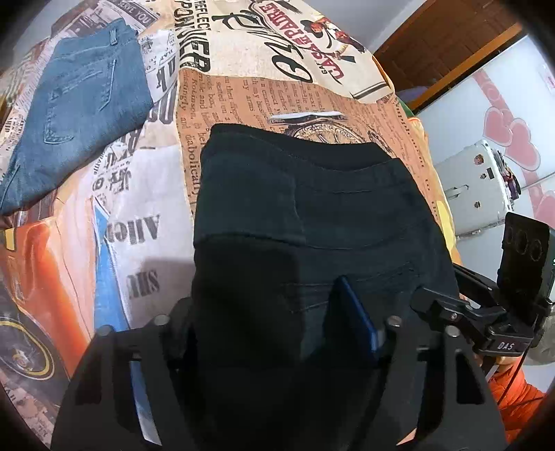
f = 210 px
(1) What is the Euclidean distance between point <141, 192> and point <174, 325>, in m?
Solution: 0.093 m
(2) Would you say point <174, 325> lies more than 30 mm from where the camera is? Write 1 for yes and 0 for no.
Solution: 1
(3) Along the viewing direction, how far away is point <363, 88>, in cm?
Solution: About 31.3 cm.
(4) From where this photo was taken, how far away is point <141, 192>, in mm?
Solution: Looks like 122 mm.
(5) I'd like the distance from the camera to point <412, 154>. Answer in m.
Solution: It's 0.321 m away.
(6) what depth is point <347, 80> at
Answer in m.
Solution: It's about 0.307 m away.
